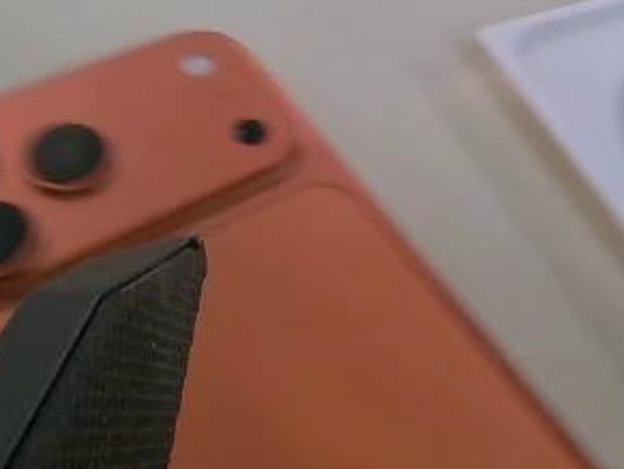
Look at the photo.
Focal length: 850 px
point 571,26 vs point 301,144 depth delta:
4 cm
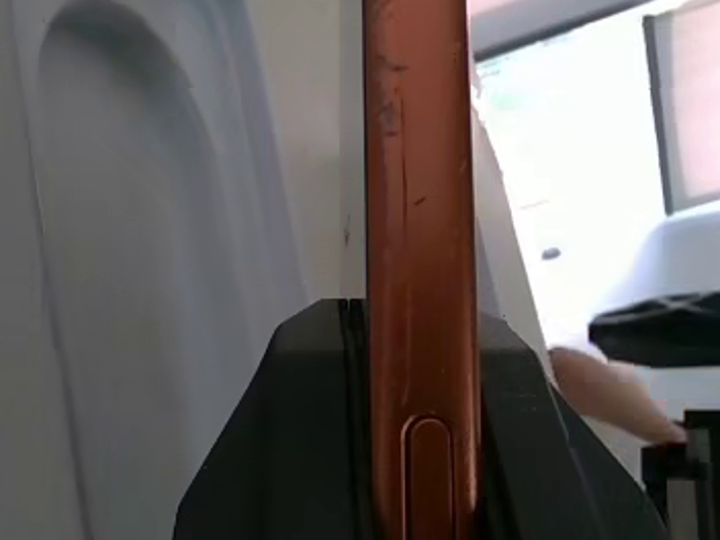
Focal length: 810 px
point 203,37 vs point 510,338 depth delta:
16 cm
